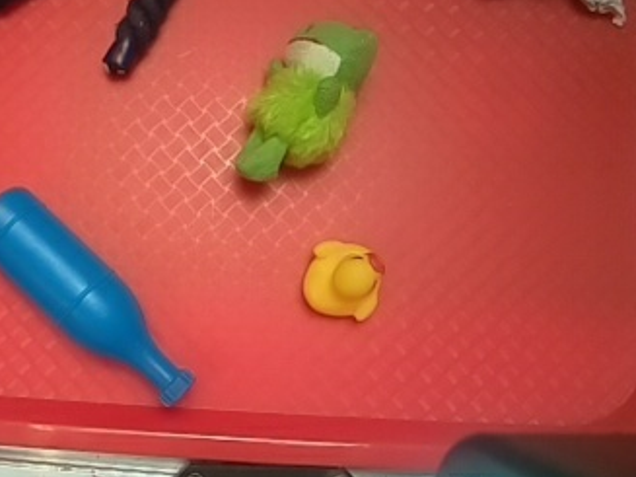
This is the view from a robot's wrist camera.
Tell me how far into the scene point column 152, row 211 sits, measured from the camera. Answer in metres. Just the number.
0.279
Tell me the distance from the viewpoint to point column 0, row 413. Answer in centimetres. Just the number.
25.0
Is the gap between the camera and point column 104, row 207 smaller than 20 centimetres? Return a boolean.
False
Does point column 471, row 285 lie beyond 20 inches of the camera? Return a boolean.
False
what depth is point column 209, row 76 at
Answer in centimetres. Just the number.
29.2
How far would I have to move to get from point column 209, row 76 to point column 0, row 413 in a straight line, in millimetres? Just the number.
176
